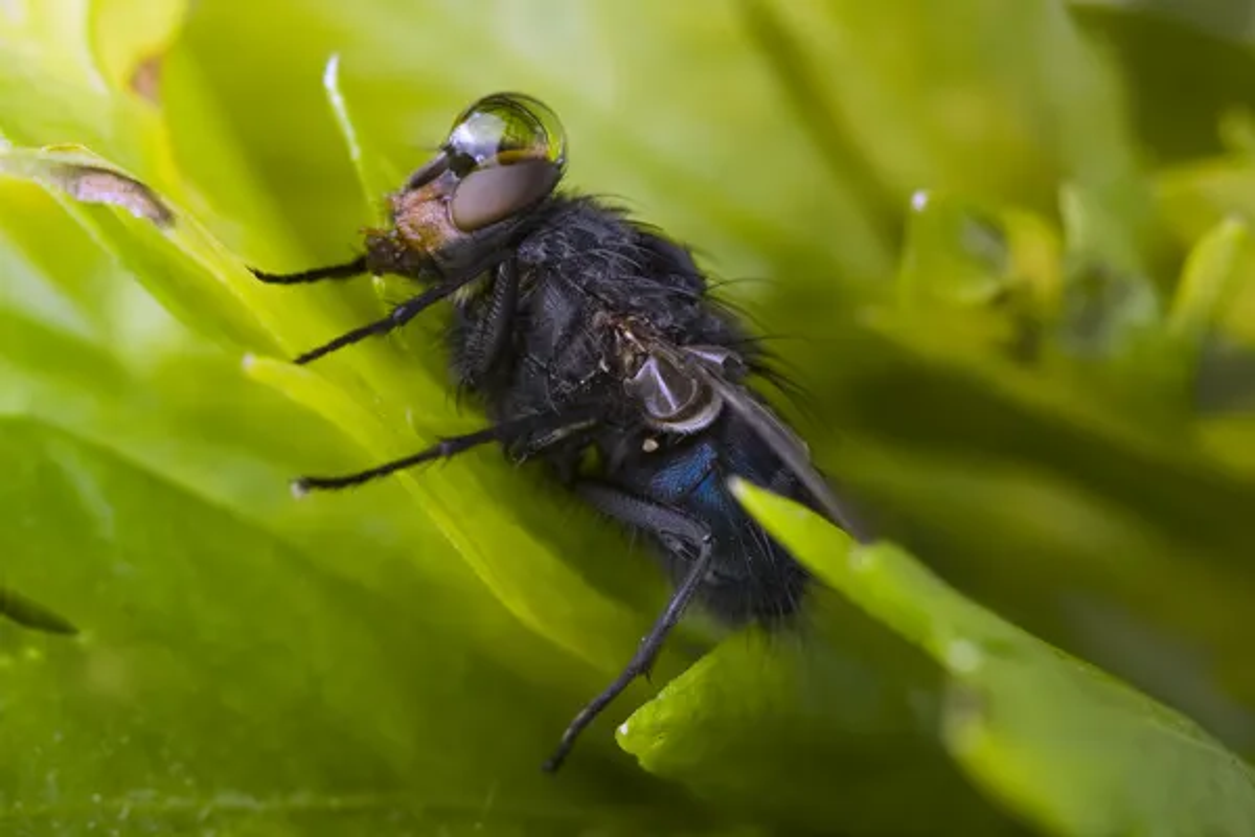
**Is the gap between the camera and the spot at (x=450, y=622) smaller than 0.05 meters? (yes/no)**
Yes.

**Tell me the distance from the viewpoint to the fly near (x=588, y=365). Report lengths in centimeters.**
~4.2 centimeters.

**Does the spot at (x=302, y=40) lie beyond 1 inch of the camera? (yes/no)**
Yes.

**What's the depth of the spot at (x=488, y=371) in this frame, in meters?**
~0.041 meters.

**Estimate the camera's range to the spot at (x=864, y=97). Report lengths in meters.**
~0.044 meters.

